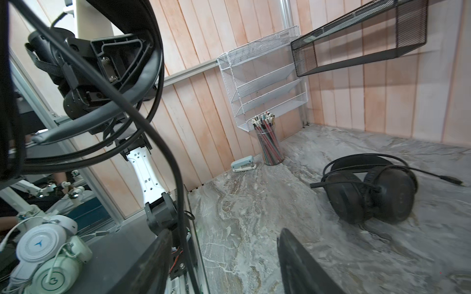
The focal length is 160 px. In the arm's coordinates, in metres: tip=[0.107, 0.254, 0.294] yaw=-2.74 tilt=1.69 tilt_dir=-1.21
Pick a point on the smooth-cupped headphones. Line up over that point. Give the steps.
Smooth-cupped headphones: at (380, 197)
Going straight down, the gripper lands: below the picture
Gap right in the picture ≈ 0.235 m
Gap up in the picture ≈ 0.183 m
Picture right, in the arm's axes = (cos(yaw), sin(yaw)) = (cos(-2.74), sin(-2.74)) = (-0.920, -0.391)
Picture up, in the arm's axes = (-sin(yaw), cos(yaw)) = (0.391, -0.920)
Move = gap right × picture right + gap up × picture up = 0.235 × (-0.920, -0.391) + 0.183 × (0.391, -0.920) = (-0.145, -0.260) m
Goal = tip + move = (0.107, 0.254) + (-0.145, -0.260) = (-0.038, -0.006) m
Length of the move = √((-0.145)² + (-0.260)²) = 0.298 m
Already lined up (within 0.02 m)? 0.298 ≥ 0.02, so no
